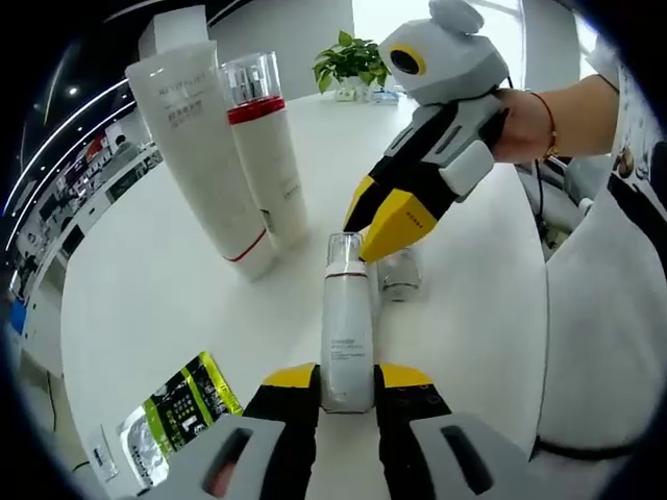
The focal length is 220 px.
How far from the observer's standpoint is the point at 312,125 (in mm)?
499

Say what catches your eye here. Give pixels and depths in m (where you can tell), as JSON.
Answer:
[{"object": "green-and-black sachet", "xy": [172, 414]}, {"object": "slim white bottle", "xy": [347, 339], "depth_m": 0.105}, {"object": "tall white tube", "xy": [198, 146], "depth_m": 0.089}, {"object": "white table", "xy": [136, 302]}, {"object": "small clear-capped bottle", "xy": [397, 276]}, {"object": "red-banded bottle", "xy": [266, 156], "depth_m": 0.132}]

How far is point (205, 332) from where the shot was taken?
14.5 centimetres

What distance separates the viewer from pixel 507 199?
0.233m

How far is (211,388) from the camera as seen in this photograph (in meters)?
0.115

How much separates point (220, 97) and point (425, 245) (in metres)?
0.197

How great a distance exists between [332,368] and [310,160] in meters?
0.320

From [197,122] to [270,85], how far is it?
60mm

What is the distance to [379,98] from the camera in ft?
2.246

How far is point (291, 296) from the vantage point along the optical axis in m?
0.164

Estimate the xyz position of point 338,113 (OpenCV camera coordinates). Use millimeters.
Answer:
(-16, -488, 595)

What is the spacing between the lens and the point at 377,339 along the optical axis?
138 millimetres

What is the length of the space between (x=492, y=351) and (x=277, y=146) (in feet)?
0.688

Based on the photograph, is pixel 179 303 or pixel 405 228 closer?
pixel 405 228

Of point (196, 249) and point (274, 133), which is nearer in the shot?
point (274, 133)

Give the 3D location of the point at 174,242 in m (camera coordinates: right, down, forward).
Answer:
(-0.222, -0.028, 0.226)

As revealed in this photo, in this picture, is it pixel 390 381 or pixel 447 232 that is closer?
pixel 390 381

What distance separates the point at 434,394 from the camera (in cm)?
7.1
